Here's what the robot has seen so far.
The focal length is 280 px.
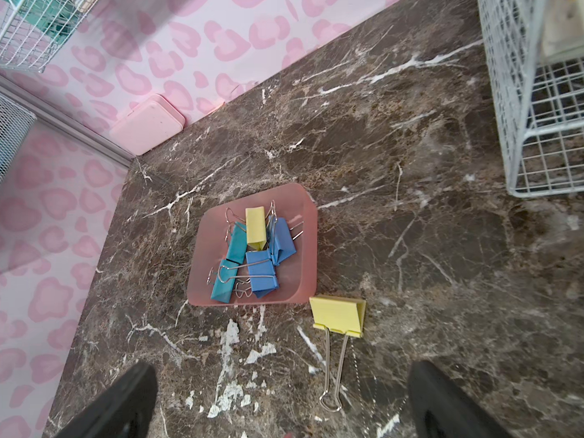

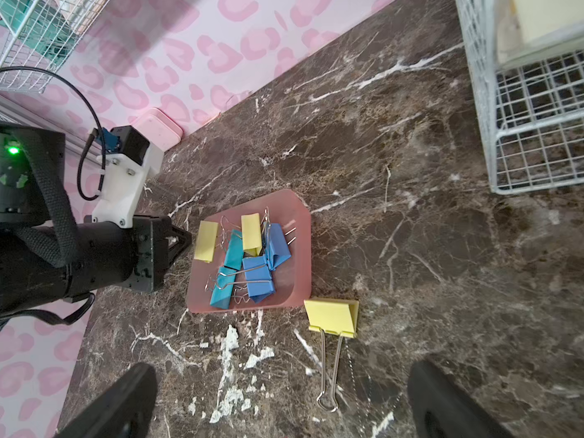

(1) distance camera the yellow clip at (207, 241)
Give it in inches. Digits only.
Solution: 16.0
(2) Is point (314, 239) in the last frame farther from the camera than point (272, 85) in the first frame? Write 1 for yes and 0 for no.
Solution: 0
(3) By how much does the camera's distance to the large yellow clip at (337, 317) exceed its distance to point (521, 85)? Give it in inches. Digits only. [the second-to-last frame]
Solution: 4.8
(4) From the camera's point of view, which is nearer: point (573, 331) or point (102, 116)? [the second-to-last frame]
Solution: point (573, 331)
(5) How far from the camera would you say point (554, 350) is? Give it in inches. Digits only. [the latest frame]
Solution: 7.8
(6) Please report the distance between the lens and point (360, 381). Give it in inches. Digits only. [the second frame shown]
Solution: 10.2
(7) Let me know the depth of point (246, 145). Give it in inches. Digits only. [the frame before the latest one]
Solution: 19.2
